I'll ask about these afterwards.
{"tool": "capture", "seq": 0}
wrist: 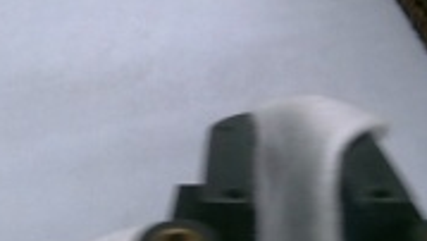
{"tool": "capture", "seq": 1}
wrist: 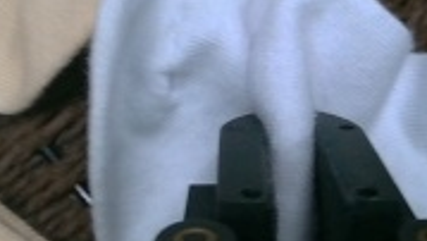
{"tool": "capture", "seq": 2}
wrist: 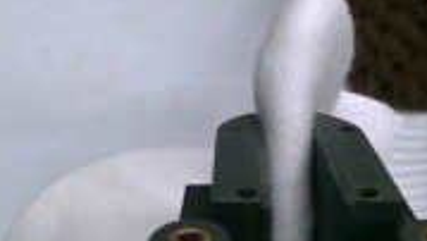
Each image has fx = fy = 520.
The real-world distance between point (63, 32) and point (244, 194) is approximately 8 inches.
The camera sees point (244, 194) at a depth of 3 inches.
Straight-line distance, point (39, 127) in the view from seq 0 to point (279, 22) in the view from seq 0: 4 inches.
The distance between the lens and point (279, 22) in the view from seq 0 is 9 inches.
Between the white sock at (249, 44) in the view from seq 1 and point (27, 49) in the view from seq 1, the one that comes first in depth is the white sock at (249, 44) in the view from seq 1.
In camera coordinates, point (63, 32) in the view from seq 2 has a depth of 10 inches.
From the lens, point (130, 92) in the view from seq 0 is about 8 inches away.
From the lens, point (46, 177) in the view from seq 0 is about 7 inches away.
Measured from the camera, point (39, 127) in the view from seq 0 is 7 inches away.
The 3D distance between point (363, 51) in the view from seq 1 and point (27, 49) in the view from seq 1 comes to 3 inches.
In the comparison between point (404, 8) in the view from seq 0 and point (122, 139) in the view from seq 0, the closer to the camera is point (122, 139) in the view from seq 0.
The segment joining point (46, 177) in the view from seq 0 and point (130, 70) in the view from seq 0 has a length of 2 inches.
